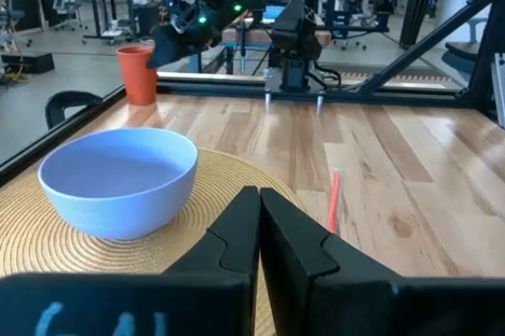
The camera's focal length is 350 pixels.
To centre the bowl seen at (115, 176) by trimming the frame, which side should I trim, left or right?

Right.

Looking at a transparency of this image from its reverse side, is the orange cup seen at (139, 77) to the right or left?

Right.

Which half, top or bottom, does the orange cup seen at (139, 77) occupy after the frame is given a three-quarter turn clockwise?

Bottom.

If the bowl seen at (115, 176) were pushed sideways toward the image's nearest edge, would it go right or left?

Left.

